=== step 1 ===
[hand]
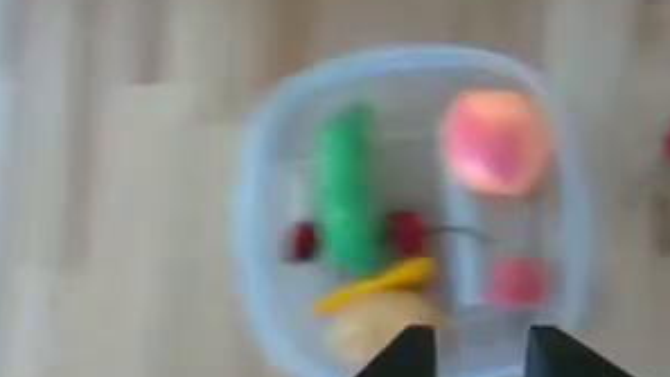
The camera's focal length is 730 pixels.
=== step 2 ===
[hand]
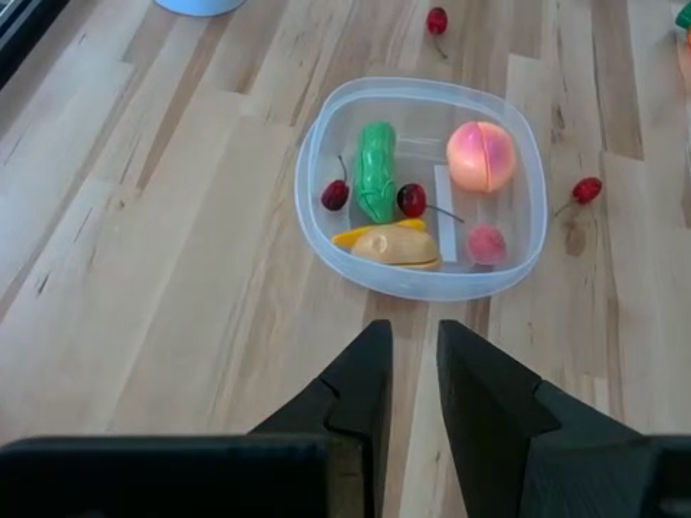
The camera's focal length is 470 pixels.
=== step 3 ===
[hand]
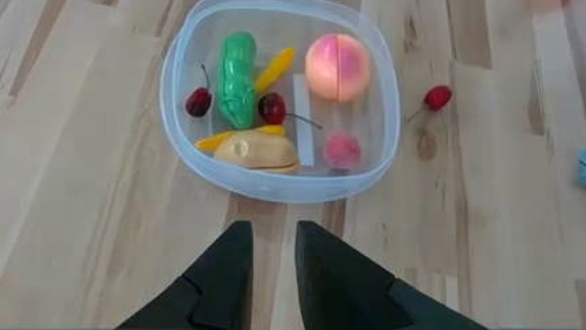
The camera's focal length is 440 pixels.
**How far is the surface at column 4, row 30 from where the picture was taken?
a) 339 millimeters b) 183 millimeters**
a) 339 millimeters

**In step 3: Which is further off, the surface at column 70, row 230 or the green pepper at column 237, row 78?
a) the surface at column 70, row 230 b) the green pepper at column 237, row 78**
b) the green pepper at column 237, row 78

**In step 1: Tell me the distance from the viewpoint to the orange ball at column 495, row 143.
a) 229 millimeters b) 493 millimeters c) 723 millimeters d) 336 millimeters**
d) 336 millimeters

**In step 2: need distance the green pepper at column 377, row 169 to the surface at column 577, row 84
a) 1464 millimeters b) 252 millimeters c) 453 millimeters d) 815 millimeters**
b) 252 millimeters

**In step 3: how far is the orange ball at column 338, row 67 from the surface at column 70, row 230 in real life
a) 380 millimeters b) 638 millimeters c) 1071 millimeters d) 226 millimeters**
d) 226 millimeters

